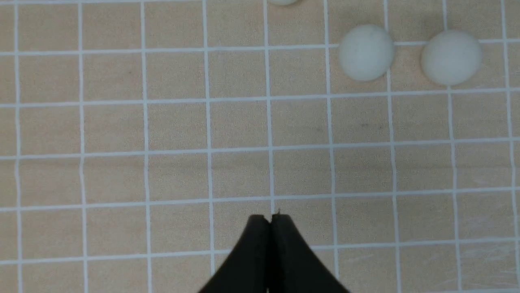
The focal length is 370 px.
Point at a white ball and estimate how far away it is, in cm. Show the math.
Location: (452, 52)
Opposite edges: (432, 38), (471, 76)
Size in pixels = sqrt((471 - 432)**2 + (76 - 38)**2) = 54 px
True size ~ 3.8 cm
Depth = focal length * true size / size in pixels = 370 * 3.8 / 54 = 26.0 cm
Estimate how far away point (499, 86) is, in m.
0.293
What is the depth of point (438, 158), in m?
0.290
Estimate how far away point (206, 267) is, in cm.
28.0
